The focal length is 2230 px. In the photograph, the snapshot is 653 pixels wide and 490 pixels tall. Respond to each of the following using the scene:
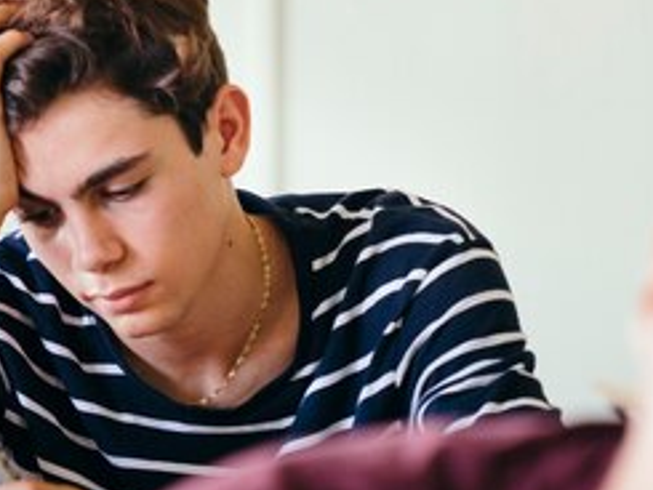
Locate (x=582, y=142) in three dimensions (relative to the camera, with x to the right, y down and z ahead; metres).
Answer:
(0.46, -0.18, 4.04)

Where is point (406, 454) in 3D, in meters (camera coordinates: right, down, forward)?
(0.03, 0.08, 0.89)

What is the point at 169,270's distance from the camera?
200 centimetres

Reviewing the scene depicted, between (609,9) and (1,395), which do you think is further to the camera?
(609,9)

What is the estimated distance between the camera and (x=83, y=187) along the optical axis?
2.01 meters

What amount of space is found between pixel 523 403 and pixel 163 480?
1.11 feet

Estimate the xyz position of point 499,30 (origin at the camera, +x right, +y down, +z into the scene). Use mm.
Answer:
(308, -382, 4025)

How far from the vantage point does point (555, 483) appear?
0.88 metres

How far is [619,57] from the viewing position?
4.05 meters

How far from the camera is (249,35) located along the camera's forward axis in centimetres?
399

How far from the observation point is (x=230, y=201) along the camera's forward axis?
2143mm

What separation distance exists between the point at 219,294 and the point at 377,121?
196cm

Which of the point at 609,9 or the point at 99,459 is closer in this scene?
the point at 99,459

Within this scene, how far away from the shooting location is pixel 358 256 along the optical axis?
2.11 m

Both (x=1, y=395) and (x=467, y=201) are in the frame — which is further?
(x=467, y=201)

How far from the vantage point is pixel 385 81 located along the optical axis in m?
4.02

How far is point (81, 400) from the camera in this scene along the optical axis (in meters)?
2.07

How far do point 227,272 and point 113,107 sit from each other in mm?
202

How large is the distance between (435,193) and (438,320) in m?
2.03

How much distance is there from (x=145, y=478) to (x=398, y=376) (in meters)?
0.25

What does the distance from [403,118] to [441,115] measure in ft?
0.22
